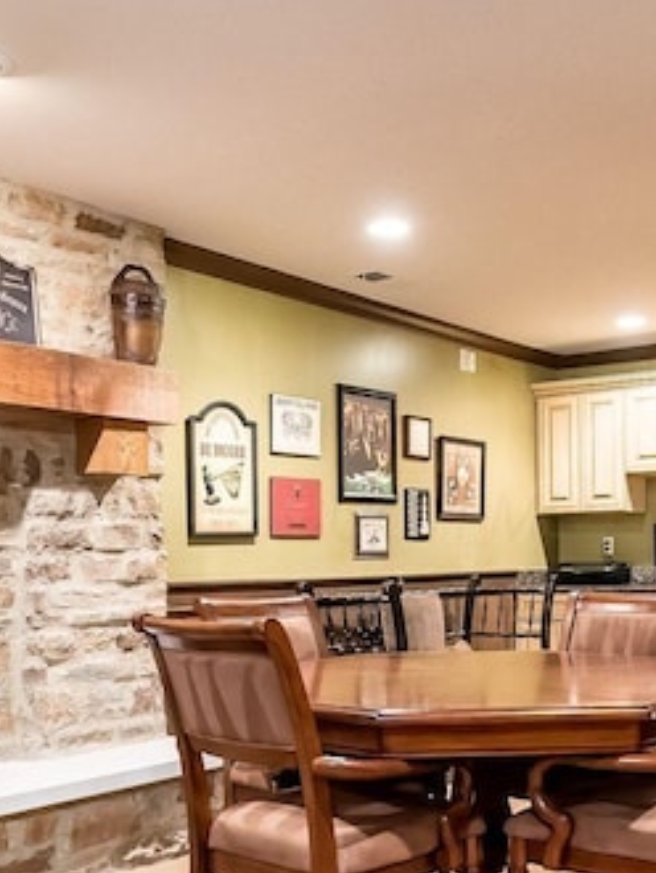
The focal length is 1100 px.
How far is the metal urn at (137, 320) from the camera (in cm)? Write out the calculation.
Edges: (137, 264), (137, 363)
Actual span ≈ 35.2 cm
Span in pixels = 363 - 264 = 99 px
Distance from the camera = focal length * actual span / span in pixels = 1100 * 35.2 / 99 = 391.1 cm
